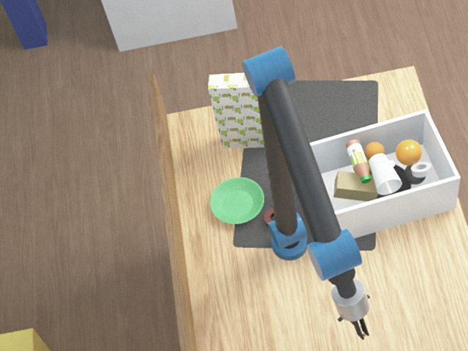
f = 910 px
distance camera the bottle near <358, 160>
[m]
Approximately 2.7 meters.
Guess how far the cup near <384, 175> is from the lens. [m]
2.6 meters or so.
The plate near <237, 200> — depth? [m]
Around 2.8 meters.
